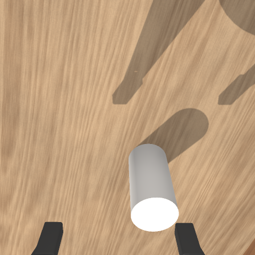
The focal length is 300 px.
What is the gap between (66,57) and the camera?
0.623 ft

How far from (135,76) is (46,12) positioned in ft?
0.22

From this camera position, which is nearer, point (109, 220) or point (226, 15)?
point (226, 15)

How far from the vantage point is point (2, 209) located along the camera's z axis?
25.7 cm

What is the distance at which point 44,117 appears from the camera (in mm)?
211

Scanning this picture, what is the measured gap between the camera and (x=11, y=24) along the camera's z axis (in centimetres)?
17.9

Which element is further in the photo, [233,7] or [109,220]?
[109,220]

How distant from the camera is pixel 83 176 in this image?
0.24m

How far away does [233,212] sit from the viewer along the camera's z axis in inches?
10.41

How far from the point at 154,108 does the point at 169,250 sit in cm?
15.6

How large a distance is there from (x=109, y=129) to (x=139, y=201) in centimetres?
6.2

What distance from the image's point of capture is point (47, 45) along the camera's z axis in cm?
18.5

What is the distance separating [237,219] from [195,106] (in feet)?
0.41

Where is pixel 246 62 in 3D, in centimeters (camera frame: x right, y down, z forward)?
(7.7, -4.2, 19.5)

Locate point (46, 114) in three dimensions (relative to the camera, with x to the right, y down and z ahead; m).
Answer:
(-0.058, -0.010, 0.210)

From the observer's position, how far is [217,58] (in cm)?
19.2
